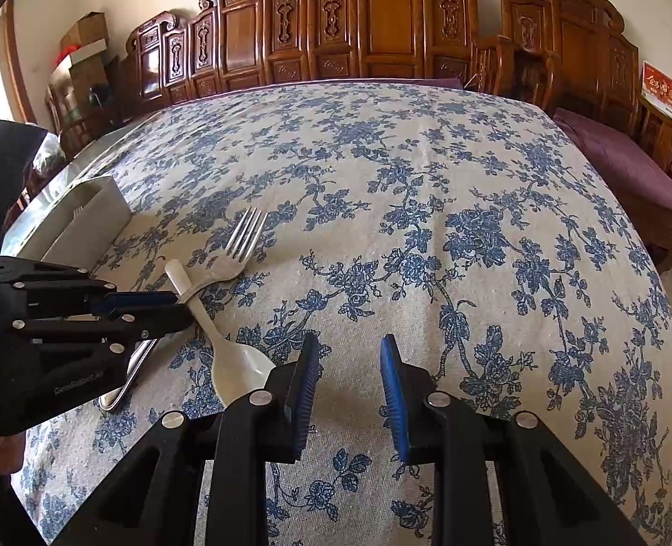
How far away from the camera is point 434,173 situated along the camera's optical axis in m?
0.251

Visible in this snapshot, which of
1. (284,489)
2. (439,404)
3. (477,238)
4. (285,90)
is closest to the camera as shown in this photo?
(439,404)

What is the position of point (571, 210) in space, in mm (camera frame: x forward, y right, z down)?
(203, 220, -60)

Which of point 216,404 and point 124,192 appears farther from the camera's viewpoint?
point 124,192

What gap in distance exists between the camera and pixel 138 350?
0.157 meters

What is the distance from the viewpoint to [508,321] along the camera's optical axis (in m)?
0.146

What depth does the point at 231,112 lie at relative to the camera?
47.5 cm

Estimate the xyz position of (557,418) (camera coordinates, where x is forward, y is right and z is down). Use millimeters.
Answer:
(103, 112, 75)

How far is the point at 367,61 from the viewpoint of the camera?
0.962 meters

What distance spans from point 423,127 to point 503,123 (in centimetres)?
14.3

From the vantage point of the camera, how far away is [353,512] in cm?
9.4

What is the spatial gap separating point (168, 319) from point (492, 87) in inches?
31.64

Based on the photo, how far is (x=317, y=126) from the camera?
0.357m

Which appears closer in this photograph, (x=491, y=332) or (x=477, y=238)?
(x=491, y=332)

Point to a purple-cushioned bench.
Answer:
(626, 161)

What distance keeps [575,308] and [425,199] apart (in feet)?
0.472

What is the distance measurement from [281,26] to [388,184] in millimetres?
1278

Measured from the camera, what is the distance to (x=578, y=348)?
4.90 inches
